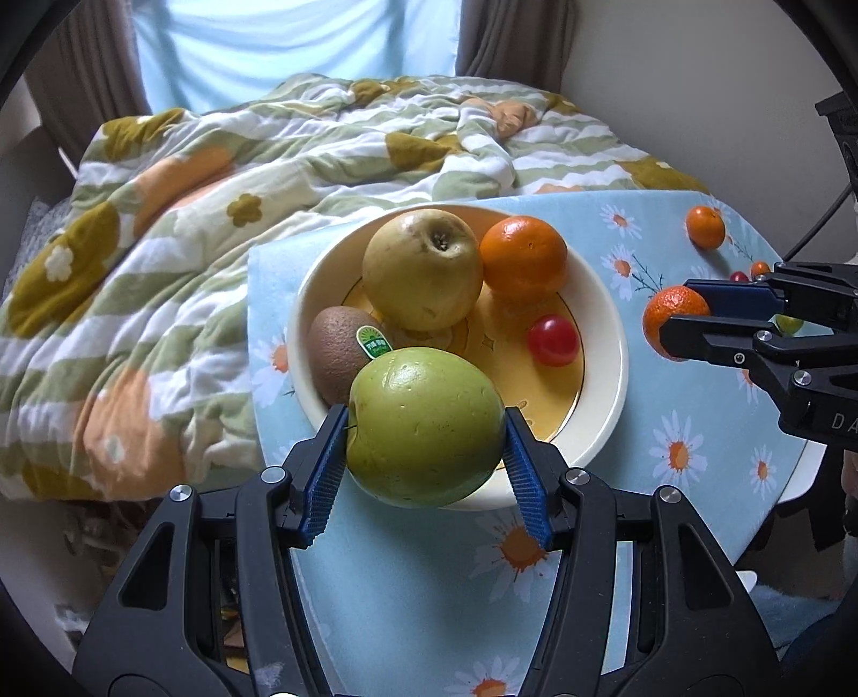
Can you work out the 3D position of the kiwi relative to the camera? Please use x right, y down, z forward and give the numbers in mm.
(-43, 10, 153)
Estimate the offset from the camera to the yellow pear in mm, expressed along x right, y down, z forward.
(-2, -30, 161)
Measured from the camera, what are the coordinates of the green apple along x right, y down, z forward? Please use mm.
(0, 25, 84)
